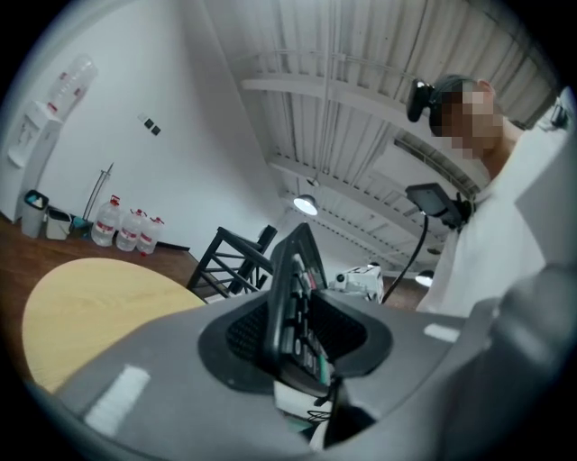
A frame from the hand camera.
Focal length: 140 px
### Camera-to-surface at (395, 204) range? Round it.
Judging by eye, the surface at (395, 204) is 2.2m from the camera.

### Can you estimate how far the surface at (279, 144) is from the surface at (365, 222)? Round it.
Taking depth into account, the surface at (365, 222) and the surface at (279, 144) are 3.0m apart.

### How much distance separates the camera from the surface at (174, 173)? Round it.
The surface at (174, 173) appears at a camera distance of 1.3m.

### Which is nearer in depth, the surface at (349, 119) or the surface at (365, 222)?
Comparing the surface at (349, 119) with the surface at (365, 222), the nearer to the camera is the surface at (349, 119).

